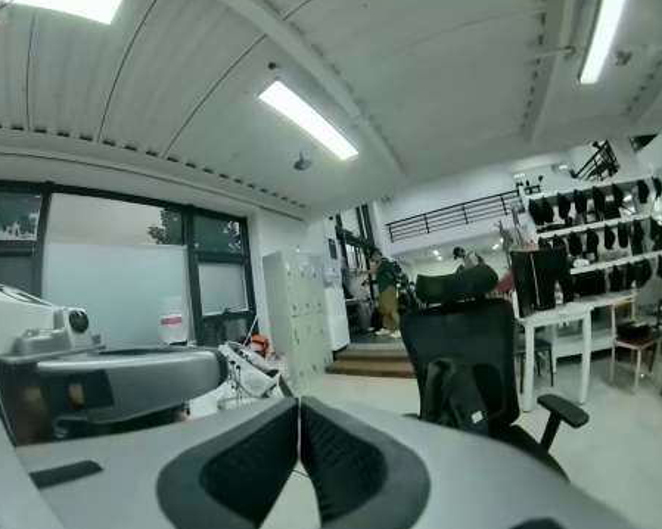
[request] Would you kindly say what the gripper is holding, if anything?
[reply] Nothing; it is empty.
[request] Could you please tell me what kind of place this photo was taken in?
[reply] It was taken indoors, in a bright, high-ceilinged room that looks like a workshop or office.
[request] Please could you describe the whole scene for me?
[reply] The view shows a large indoor room with a pale ceiling, long bright lights and dark-framed windows on the left. A black chair with a headrest stands near a white table, and shelves on the right hold rows of dark items. Pale lockers and a few steps are further back, with a person standing near the steps.
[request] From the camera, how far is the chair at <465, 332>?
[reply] 0.89 metres
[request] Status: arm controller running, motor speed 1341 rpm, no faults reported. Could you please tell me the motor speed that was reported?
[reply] The reported motor speed is 1341 rpm.
